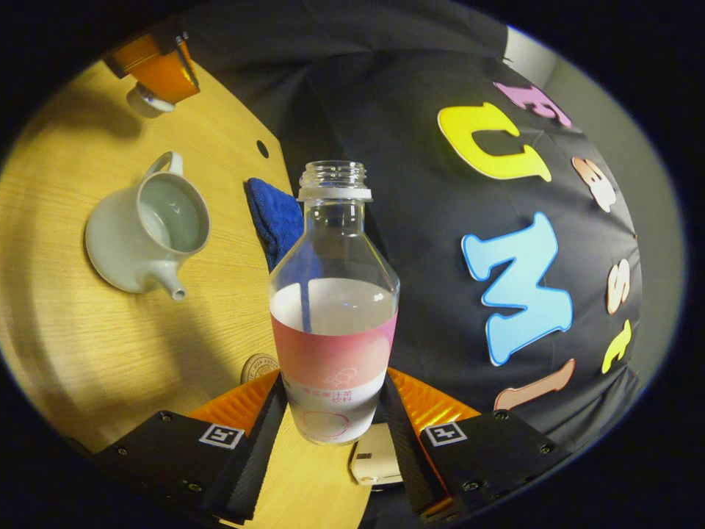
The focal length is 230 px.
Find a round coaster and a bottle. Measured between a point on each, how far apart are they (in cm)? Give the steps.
Round coaster: pixel (262, 362), depth ~ 24.5 cm
Bottle: pixel (334, 280), depth ~ 8.9 cm
Gap in the image plane ~ 14.4 cm
Depth gap = 24.5 - 8.9 = 15.6 cm
Total distance = sqrt(gap in the image plane**2 + depth gap**2) = sqrt(14.4**2 + 15.6**2) = 21.2 cm
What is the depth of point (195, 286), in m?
0.204
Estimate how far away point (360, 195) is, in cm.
9.2
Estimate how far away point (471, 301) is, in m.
0.458
